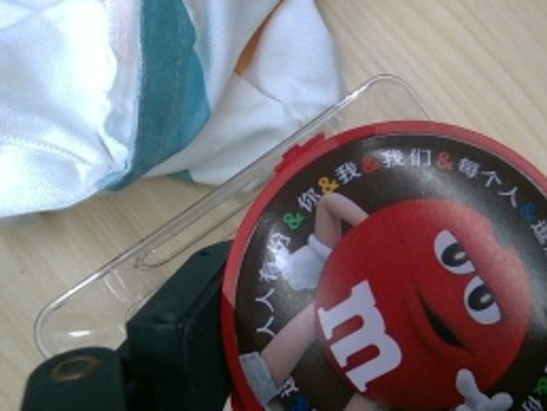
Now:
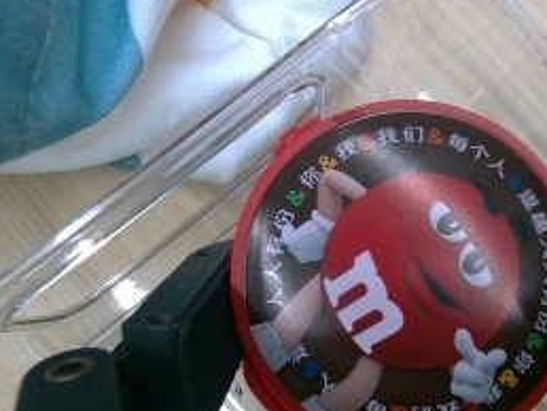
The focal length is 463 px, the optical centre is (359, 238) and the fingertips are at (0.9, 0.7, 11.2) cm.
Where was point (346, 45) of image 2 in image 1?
[342, 116]
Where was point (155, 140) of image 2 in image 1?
[203, 161]
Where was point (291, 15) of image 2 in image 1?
[297, 86]
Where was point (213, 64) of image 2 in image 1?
[245, 115]
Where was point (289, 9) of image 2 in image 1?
[295, 82]
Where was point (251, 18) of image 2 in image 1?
[270, 86]
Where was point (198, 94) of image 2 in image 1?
[235, 133]
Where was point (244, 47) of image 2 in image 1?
[266, 105]
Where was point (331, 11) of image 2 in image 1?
[322, 85]
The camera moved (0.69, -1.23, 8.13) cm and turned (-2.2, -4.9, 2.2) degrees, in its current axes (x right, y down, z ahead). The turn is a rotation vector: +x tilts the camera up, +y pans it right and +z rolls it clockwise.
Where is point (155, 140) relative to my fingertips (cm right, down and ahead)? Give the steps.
Same point in image 1: (203, 161)
Lens distortion: small
Corrected for the turn = (203, 161) rotated by (2.2, 4.9, -2.2) degrees = (242, 150)
Disparity in x = 242 - 155 = 87 px
Pixels from centre = 242 - 359 = -117 px
Depth = (focal length * move right - pixels from centre * move ahead) / disparity = (463 * 0.69 - (-117) * 8.13) / 87 = (319.47 - (-951.21)) / 87 = 1270.68 / 87 = 14.6 cm
Right of the camera = (x - centre x) * depth / focal length = (155 - 359) * 14.6 / 463 = -6.4 cm
Down from the camera = (y - centre y) * depth / focal length = (140 - 238) * 14.6 / 463 = -3.1 cm
Offset = (right, down, depth) - fingertips = (-6.4, -3.1, 14.6) - (0.9, 0.7, 11.2) = (-7.3, -3.8, 3.4) cm
If I closed now, would that point be between the fingertips? no
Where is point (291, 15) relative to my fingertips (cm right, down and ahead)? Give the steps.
Same point in image 1: (297, 86)
Lens distortion: small
Corrected for the turn = (297, 86) rotated by (2.2, 4.9, -2.2) degrees = (330, 69)
Disparity in y = 69 - 15 = 54 px
Pixels from centre = 69 - 238 = -169 px
Depth = (focal length * move down - pixels from centre * move ahead) / disparity = (463 * (-1.23) - (-169) * 8.13) / 54 = (-569.49 - (-1373.97)) / 54 = 804.48 / 54 = 14.9 cm
Right of the camera = (x - centre x) * depth / focal length = (291 - 359) * 14.9 / 463 = -2.2 cm
Down from the camera = (y - centre y) * depth / focal length = (15 - 238) * 14.9 / 463 = -7.2 cm
Offset = (right, down, depth) - fingertips = (-2.2, -7.2, 14.9) - (0.9, 0.7, 11.2) = (-3.1, -7.9, 3.7) cm
If I closed now, would that point be between the fingertips? no
